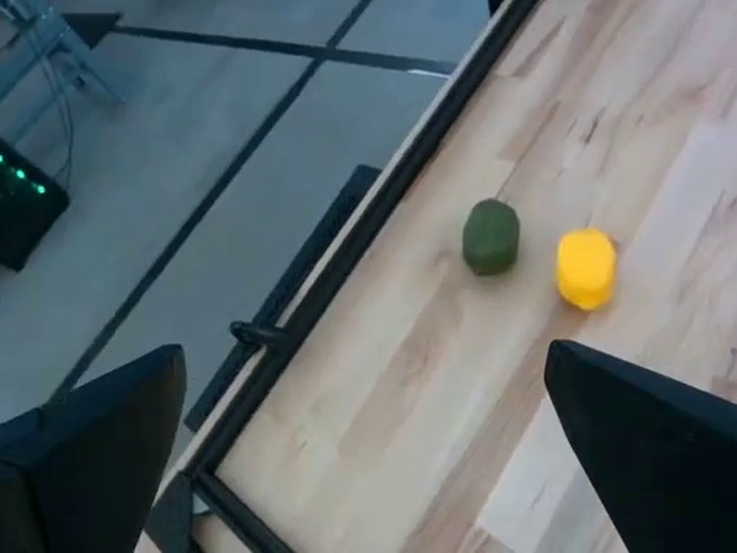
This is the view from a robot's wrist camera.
Compute the depth of the yellow toy lemon at (585, 252) in camera coordinates.
Answer: 15.9 inches.
Okay, and how long is the yellow toy lemon at (585, 252)?
Answer: 2.7 inches.
